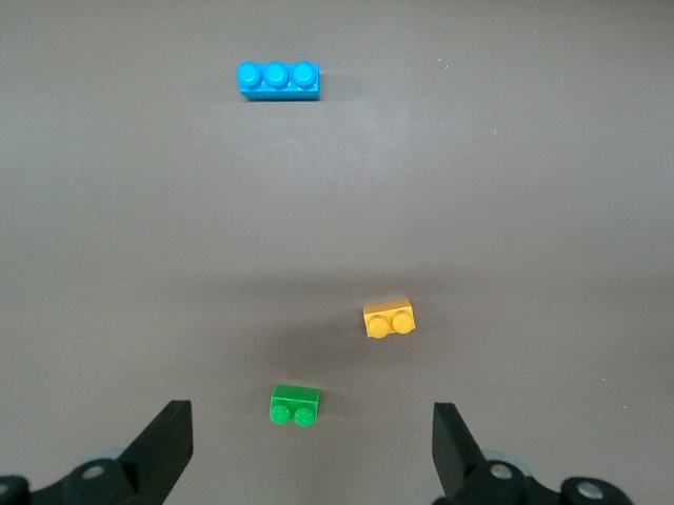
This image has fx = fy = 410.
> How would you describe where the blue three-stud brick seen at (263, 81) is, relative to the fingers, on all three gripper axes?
7.9 cm to the left, then 23.9 cm up, then 33.2 cm forward
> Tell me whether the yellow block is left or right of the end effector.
right
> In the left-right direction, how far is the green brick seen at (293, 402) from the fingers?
5.2 cm to the left
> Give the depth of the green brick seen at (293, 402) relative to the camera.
about 53.9 cm
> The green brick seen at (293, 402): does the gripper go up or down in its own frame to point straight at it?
down
